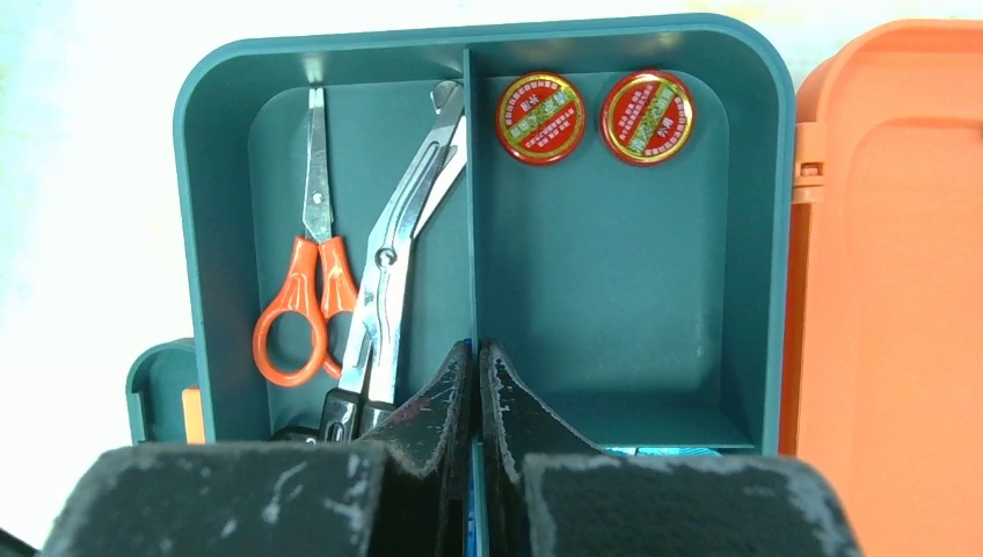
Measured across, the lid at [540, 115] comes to 0.025 meters.
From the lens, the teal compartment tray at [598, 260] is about 0.152 meters away.
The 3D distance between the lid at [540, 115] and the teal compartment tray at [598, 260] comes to 0.046 meters.
